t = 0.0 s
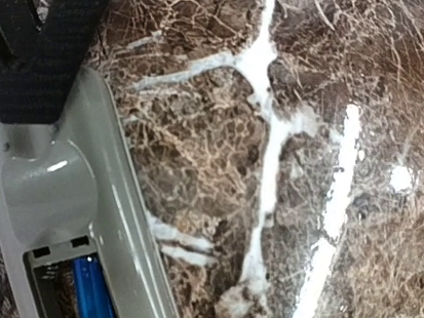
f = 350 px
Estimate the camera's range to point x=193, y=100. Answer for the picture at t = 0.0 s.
11.9 centimeters

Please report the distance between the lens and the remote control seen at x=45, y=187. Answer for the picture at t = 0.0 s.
9.2 centimeters

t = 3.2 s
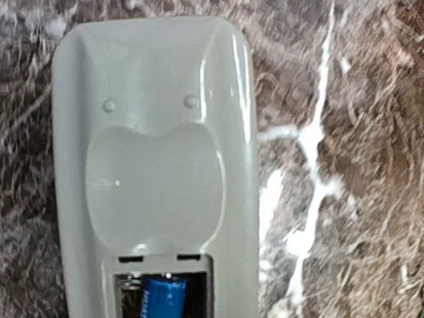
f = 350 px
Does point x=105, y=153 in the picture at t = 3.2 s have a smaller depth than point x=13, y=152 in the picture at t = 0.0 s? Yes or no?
yes

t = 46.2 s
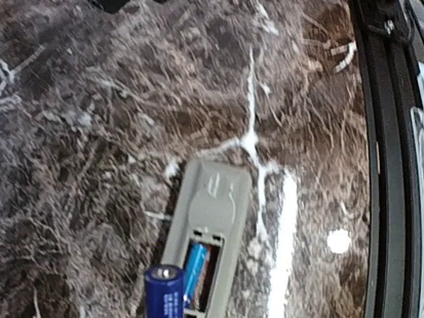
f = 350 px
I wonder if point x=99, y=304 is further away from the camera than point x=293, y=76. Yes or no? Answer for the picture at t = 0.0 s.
no

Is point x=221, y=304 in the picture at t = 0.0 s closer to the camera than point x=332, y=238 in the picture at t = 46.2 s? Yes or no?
yes

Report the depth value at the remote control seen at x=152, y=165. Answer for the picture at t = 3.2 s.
7.4 centimeters

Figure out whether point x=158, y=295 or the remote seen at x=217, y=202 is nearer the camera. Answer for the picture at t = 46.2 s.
point x=158, y=295

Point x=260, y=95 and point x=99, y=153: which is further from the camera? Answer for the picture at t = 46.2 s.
point x=260, y=95

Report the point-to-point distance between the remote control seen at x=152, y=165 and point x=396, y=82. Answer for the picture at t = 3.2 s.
19.5 centimeters

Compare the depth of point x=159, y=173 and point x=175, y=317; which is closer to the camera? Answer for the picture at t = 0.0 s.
point x=175, y=317

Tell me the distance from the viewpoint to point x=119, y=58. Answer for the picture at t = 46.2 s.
29.8 centimeters

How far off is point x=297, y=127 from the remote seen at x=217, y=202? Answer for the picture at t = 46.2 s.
10.8 centimeters

